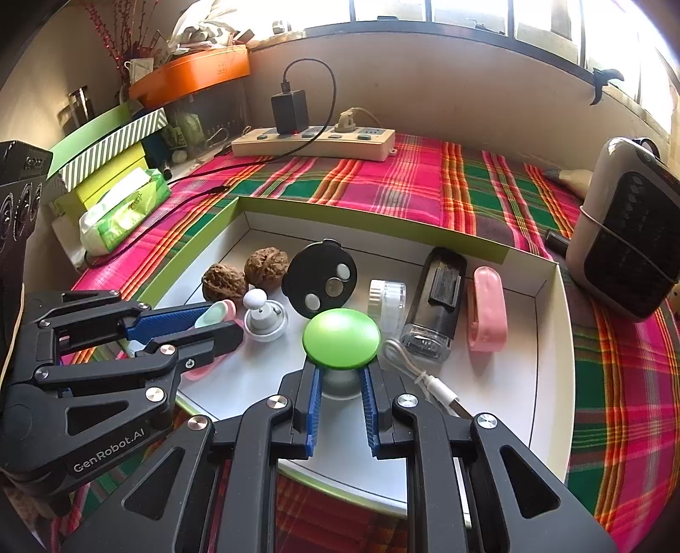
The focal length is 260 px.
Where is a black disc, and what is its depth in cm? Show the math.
Position in the image: (325, 283)
Edge pixels: (289, 301), (352, 257)
Size in the image = √((352 - 289)² + (301 - 257)²) = 77 px
Real size ≈ 4.5 cm
Distance from the camera = focal length × real size / size in the image = 260 × 4.5 / 77 = 15.2 cm
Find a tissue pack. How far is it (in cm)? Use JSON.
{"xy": [123, 209], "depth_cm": 23.1}
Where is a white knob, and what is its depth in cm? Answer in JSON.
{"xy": [263, 317], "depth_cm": 13.2}
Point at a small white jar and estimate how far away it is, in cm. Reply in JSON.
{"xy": [386, 302], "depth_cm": 12.5}
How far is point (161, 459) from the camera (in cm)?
4.7
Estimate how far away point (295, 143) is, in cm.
32.0
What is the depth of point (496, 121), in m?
0.310
